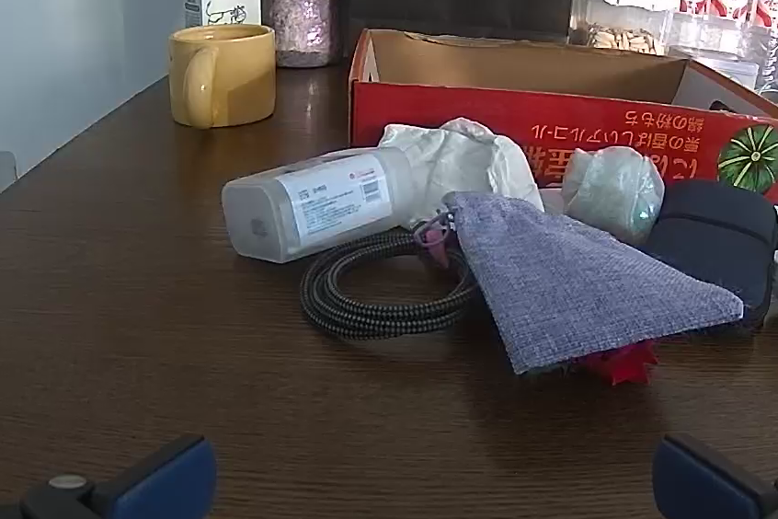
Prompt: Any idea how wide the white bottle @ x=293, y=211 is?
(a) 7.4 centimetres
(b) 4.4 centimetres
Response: (b) 4.4 centimetres

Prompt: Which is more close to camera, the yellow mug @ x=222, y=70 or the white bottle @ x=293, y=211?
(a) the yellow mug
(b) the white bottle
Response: (b) the white bottle

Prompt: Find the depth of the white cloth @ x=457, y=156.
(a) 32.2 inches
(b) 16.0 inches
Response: (b) 16.0 inches

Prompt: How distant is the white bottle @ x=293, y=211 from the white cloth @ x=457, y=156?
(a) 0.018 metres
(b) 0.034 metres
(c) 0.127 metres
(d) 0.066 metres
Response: (c) 0.127 metres

